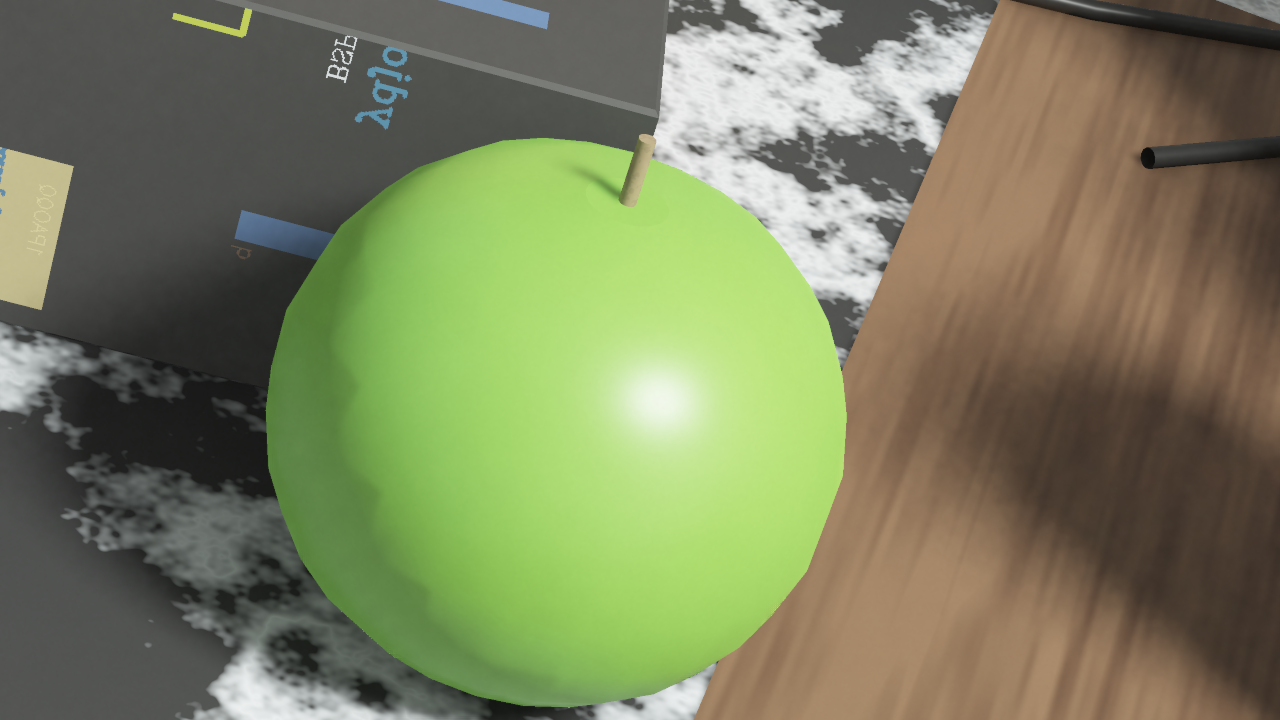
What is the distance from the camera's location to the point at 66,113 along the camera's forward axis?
0.55 m

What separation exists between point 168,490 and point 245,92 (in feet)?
0.20

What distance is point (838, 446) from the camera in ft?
1.67

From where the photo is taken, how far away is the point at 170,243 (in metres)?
0.56

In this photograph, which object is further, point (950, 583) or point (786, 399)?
point (950, 583)

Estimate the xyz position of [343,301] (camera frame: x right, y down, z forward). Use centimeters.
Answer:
(-4.0, -0.8, 49.5)

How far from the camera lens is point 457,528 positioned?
482 millimetres

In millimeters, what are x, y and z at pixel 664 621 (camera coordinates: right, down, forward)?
(3, 35, 491)

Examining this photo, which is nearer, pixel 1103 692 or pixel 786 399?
pixel 786 399

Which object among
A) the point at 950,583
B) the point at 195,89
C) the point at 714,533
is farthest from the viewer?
the point at 950,583

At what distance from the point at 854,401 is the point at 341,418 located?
14.7cm

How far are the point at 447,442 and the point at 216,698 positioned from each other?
0.06 m

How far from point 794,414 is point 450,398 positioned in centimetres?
4.8

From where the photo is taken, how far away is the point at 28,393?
555mm

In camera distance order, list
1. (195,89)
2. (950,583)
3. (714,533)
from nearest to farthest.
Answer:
(714,533) < (195,89) < (950,583)

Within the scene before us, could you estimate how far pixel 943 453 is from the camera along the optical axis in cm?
60.9

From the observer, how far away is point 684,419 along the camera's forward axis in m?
0.48

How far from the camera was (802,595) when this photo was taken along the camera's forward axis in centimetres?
56.6

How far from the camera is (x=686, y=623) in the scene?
49.4cm

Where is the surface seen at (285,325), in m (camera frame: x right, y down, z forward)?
(-0.049, -0.005, 0.510)

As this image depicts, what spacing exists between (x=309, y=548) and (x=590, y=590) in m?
0.04

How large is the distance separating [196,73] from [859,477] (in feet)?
0.43
